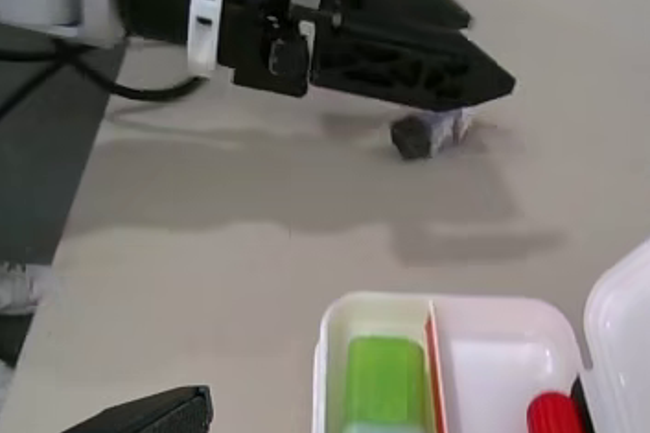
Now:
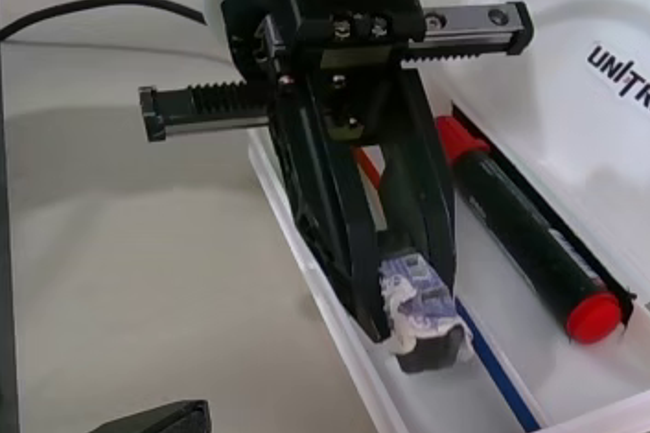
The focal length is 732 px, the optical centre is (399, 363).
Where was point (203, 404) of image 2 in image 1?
on the gripper
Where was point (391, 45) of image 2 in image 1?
moved
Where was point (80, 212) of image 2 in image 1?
[108, 349]
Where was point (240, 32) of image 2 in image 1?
moved
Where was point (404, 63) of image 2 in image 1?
moved
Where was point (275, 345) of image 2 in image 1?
out of view
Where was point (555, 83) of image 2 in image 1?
out of view
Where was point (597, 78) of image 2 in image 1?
out of view
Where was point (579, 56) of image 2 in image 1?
out of view
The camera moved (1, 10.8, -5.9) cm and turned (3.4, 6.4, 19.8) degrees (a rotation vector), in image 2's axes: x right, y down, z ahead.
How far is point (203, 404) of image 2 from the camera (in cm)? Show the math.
Same point in image 1: it moves with the camera, so can't triangulate
Estimated depth ≈ 10.3 cm
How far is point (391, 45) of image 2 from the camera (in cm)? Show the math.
Same point in image 1: it moved, so can't triangulate
Estimated depth ≈ 18.9 cm
